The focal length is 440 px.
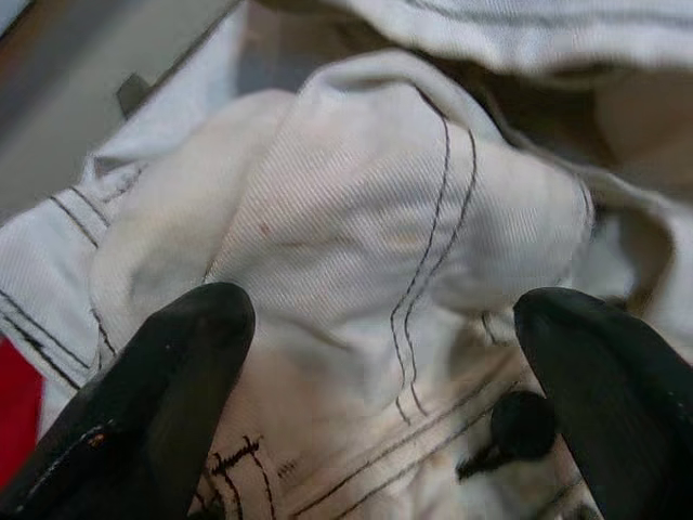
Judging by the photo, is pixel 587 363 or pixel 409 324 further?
pixel 409 324

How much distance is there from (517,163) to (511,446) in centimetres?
7.2

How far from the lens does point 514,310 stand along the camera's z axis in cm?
10.5

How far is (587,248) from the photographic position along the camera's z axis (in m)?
0.121

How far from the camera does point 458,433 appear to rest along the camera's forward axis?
12.5 centimetres

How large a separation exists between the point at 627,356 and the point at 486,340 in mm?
61

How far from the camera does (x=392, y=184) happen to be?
9.6cm

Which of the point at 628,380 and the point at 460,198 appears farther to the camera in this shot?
the point at 460,198

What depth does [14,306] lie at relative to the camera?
0.108m

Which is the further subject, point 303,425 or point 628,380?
point 303,425

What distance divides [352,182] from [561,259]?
0.063 meters

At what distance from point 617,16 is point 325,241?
77 mm

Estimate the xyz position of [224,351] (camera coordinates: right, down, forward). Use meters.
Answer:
(-0.024, 0.018, 0.086)

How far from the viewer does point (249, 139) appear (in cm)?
11.0

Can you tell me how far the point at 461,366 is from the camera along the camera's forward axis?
5.08 inches

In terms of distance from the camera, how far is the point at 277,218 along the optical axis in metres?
0.095

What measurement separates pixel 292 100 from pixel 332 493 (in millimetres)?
101

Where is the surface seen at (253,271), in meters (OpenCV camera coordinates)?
(-0.022, 0.003, 0.102)

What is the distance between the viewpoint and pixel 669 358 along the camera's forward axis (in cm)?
6.7

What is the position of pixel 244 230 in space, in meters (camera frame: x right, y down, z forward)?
(-0.023, -0.006, 0.097)

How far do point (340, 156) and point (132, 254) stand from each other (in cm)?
5.2
